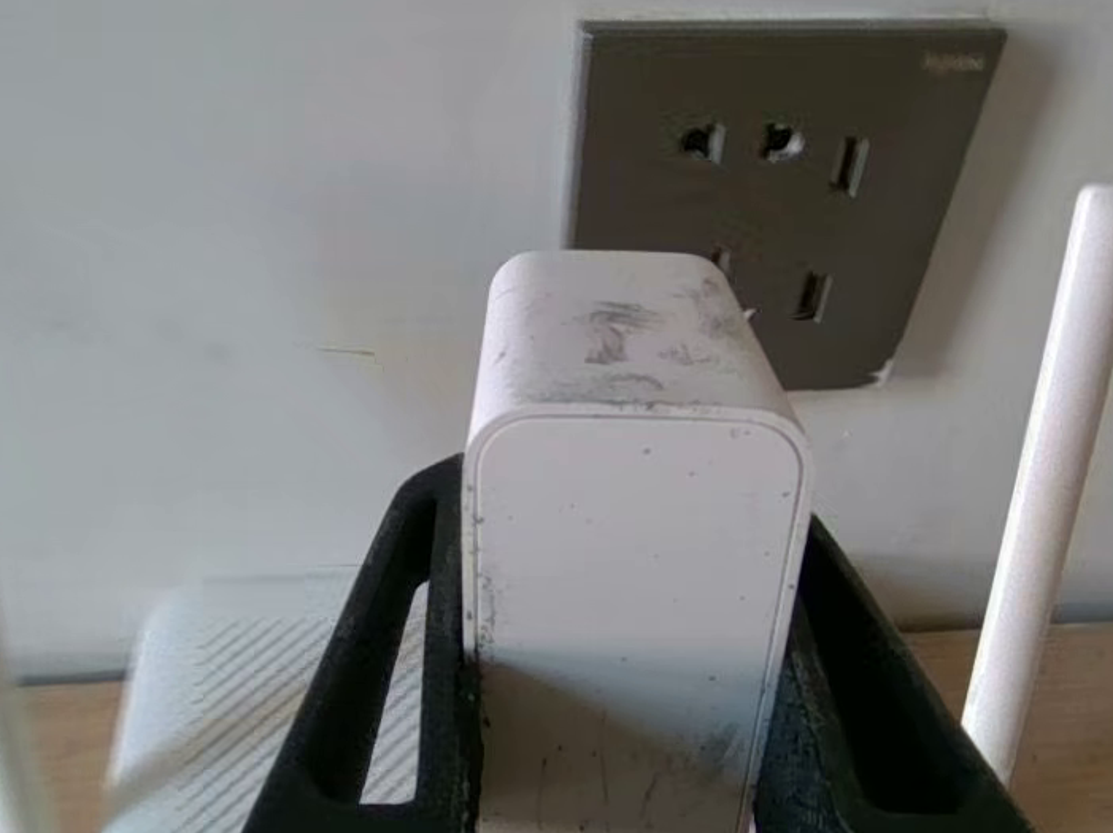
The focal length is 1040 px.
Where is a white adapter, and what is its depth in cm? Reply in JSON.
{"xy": [634, 622], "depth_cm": 9.5}
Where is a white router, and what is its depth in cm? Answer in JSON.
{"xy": [237, 751], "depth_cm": 27.7}
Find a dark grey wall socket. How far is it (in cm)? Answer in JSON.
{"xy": [783, 194], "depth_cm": 24.0}
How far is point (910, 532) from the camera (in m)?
0.349
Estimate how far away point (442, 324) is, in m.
0.264
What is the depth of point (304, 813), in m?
0.077
